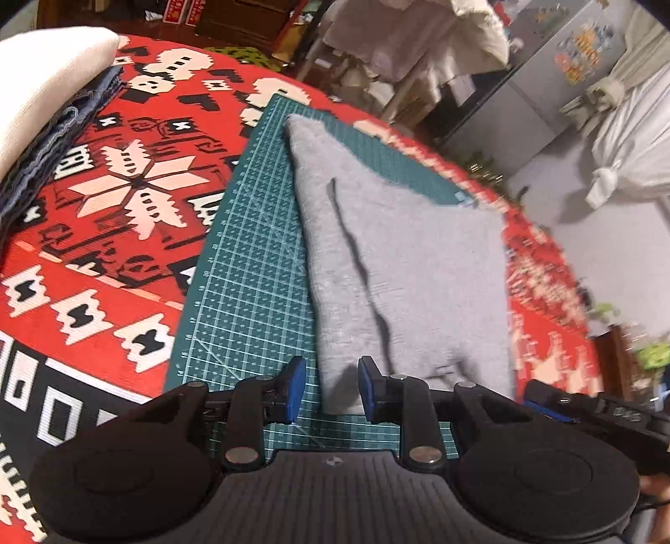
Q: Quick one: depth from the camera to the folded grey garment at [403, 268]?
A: Somewhere near 0.230 metres.
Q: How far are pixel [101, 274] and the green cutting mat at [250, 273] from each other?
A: About 0.094 metres.
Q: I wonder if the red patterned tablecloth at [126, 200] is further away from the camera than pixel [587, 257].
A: no
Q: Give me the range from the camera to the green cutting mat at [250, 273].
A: Depth: 0.188 metres.
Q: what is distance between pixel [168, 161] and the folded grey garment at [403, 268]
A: Straight line: 0.195 metres.
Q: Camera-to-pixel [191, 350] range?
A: About 0.152 metres.
